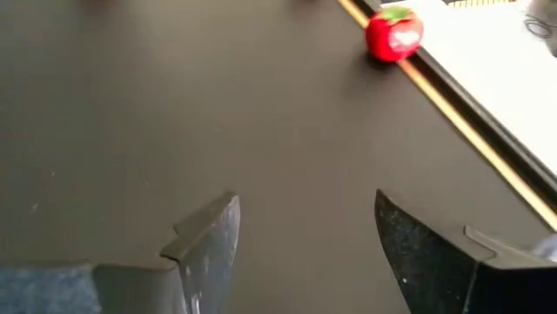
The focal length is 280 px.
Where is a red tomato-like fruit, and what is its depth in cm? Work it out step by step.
Position in the image: (395, 26)
Opposite edges: (365, 34), (422, 34)
Apparent span = 422 - 365 = 57 px
Actual span ≈ 6.9 cm
Distance = focal length · actual span / apparent span = 280 · 6.9 / 57 = 33.9 cm
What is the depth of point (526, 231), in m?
0.279
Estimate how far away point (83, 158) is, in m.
0.258
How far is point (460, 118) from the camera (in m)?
0.350
